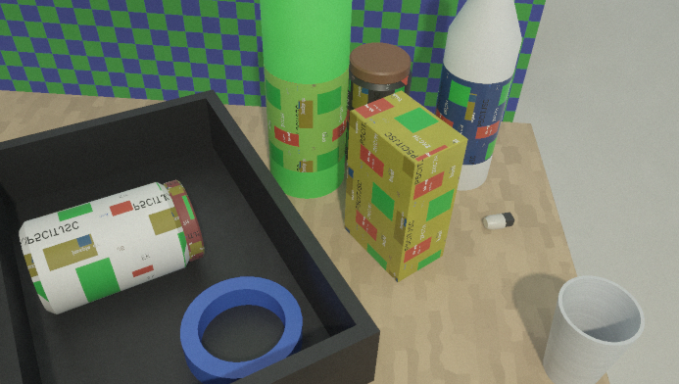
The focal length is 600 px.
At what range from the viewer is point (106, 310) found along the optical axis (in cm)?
57.2

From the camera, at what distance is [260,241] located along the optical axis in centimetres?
63.9

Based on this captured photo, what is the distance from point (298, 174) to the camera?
26.33 inches

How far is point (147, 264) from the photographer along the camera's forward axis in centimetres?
55.0

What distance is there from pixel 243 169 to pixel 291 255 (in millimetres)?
120

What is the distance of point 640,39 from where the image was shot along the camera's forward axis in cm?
252.9

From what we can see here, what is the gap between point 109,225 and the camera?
1.757 ft

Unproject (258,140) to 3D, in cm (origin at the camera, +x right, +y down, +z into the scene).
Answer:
(-10.3, -6.6, 76.8)

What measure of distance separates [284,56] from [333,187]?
7.24 inches

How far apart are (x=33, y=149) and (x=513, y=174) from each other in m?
0.54

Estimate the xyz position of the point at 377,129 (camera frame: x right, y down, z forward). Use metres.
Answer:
(0.034, -0.055, 0.531)

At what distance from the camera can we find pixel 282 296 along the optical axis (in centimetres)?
55.8

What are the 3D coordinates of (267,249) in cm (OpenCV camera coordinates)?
(-7.4, 6.0, 63.1)

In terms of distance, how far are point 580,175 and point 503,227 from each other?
52.40 inches

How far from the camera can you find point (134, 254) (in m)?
0.54

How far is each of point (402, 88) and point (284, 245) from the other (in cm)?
21.5

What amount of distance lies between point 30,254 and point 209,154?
267 millimetres

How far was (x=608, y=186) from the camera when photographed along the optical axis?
1.82 metres
